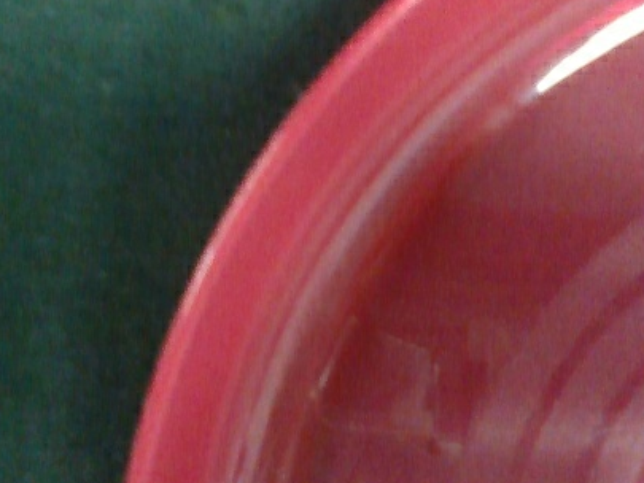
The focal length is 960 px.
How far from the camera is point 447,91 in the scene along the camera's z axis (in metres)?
0.11

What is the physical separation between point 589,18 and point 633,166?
0.059ft

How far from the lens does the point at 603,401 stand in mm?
117

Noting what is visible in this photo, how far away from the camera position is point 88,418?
119mm

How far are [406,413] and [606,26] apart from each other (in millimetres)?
51

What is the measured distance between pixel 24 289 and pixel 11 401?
14 mm

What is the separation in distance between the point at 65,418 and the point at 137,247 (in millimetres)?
23

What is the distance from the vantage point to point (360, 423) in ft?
0.39

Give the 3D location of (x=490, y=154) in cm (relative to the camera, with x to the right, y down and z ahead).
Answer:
(2.0, -1.0, 11.5)

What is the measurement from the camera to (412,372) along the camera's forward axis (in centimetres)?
11.7

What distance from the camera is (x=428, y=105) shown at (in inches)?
4.39

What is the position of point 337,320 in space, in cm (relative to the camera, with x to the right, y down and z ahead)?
(0.2, 0.9, 11.6)

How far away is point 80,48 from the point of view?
11.6 centimetres

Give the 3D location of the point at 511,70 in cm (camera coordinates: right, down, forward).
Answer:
(2.2, -2.0, 11.3)

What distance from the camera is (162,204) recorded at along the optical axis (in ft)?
0.39

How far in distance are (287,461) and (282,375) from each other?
0.035ft

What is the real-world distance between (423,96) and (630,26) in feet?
0.08

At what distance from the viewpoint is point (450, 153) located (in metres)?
0.11
